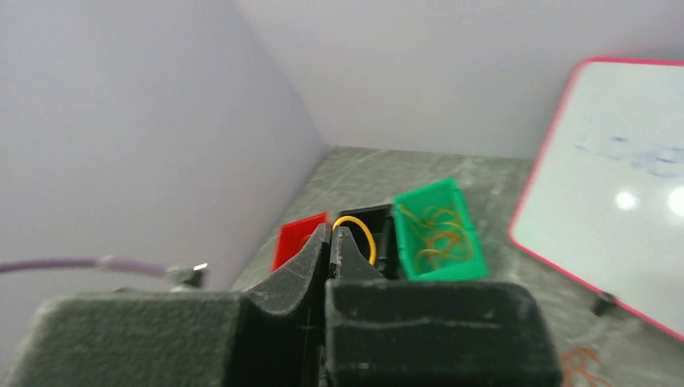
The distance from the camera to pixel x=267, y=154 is 90.3 centimeters.
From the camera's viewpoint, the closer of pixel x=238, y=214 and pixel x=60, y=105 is pixel x=60, y=105.
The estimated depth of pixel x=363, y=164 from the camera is 92.2 centimeters.
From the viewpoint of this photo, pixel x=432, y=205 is 67.6 centimeters away.
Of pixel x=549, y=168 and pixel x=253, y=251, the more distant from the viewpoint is pixel x=253, y=251.
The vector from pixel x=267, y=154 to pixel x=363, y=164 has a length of 25.0 centimeters.
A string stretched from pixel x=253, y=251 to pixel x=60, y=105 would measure 50.0 centimeters.
